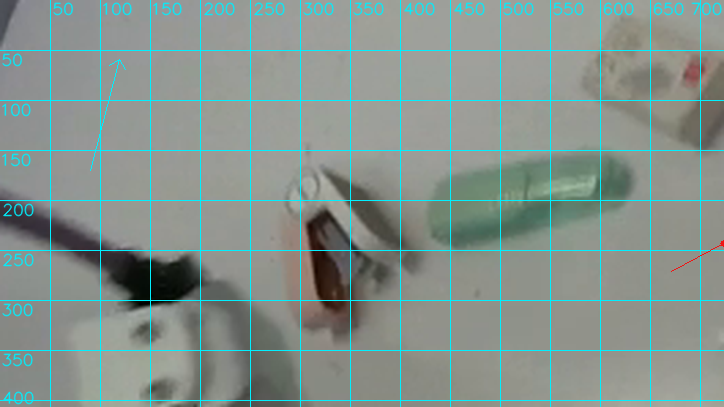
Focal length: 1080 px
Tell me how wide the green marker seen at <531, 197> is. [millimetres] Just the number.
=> 26
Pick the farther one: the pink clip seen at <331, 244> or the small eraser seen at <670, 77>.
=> pink clip
